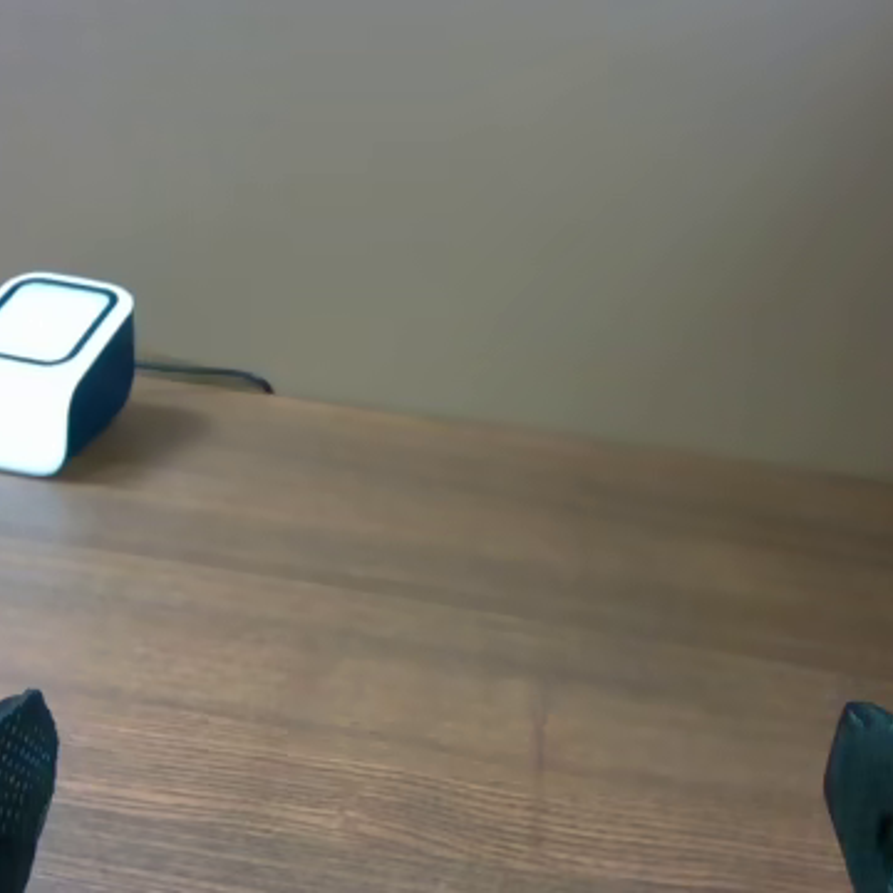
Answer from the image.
Prompt: Along the gripper's pointing direction, would the scanner lie beyond a 200 mm advance? Write 1 for yes and 0 for no.
Response: 1

Prompt: The scanner — left of the gripper or not? Write 1 for yes and 0 for no.
Response: 1

